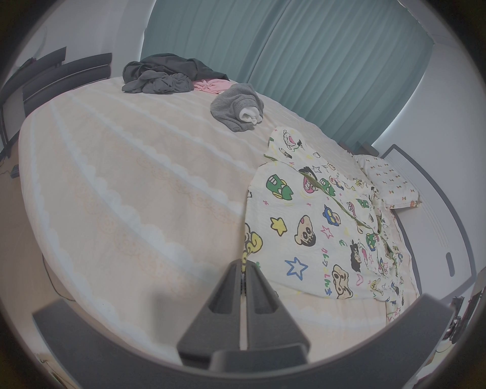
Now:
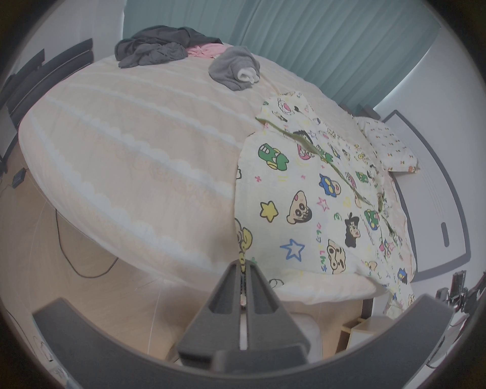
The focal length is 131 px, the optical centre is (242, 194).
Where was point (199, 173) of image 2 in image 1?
[174, 248]
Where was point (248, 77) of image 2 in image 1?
[251, 117]
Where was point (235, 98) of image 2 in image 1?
[234, 140]
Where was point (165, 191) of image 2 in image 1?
[131, 268]
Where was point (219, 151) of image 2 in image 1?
[205, 215]
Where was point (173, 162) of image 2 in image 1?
[144, 228]
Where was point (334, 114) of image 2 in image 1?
[335, 155]
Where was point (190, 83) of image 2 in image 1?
[187, 120]
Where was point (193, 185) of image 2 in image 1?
[165, 263]
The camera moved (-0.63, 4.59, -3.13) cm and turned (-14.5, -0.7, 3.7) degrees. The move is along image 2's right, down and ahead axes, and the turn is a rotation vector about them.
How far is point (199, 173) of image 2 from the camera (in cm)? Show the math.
In image 1: (174, 248)
Lens distortion: too large to triangulate
Estimated depth ≈ 14.0 cm
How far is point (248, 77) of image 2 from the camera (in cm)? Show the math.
In image 1: (251, 117)
Lens distortion: too large to triangulate
Estimated depth ≈ 27.3 cm
